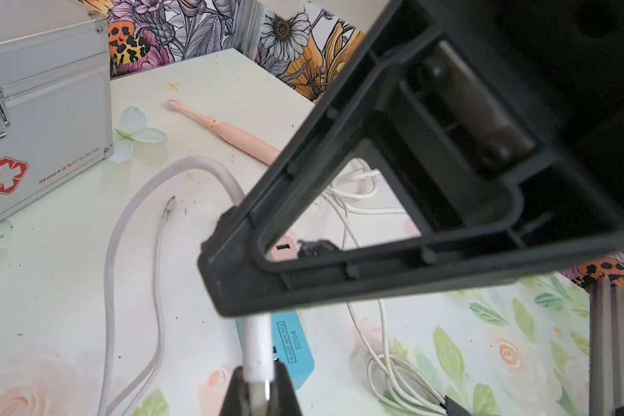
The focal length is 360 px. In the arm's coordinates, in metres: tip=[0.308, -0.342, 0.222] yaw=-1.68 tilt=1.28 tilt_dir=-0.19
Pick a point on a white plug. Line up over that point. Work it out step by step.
White plug: pixel (257, 350)
Where the gripper would land: (263, 386)
Gap right in the image: about -0.005 m
Gap up in the image: about 0.002 m
Image right, in the arm's axes = (cos(yaw), sin(yaw)) = (cos(-1.68), sin(-1.68)) = (-0.109, -0.994)
Image up, in the arm's axes = (-sin(yaw), cos(yaw)) = (0.994, -0.109)
Move = gap right * image right + gap up * image up = -0.005 * (-0.109, -0.994) + 0.002 * (0.994, -0.109) = (0.003, 0.005) m
Target = tip + move = (0.308, -0.342) + (0.003, 0.005) = (0.311, -0.337) m
Length of the move = sqrt(0.003^2 + 0.005^2) = 0.006 m
Lined up before moving (within 0.02 m)? 0.006 < 0.02, so yes
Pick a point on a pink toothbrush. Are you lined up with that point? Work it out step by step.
Pink toothbrush: pixel (222, 130)
Where the gripper would land: (263, 386)
Gap right in the image: about -0.004 m
Gap up in the image: about 0.392 m
Image right, in the arm's axes = (cos(yaw), sin(yaw)) = (cos(-1.68), sin(-1.68)) = (-0.109, -0.994)
Image up, in the arm's axes = (-sin(yaw), cos(yaw)) = (0.994, -0.109)
Move = gap right * image right + gap up * image up = -0.004 * (-0.109, -0.994) + 0.392 * (0.994, -0.109) = (0.390, -0.039) m
Target = tip + move = (0.308, -0.342) + (0.390, -0.039) = (0.698, -0.381) m
Length of the move = sqrt(0.390^2 + (-0.039)^2) = 0.392 m
Lined up (within 0.02 m)? 0.392 >= 0.02, so no
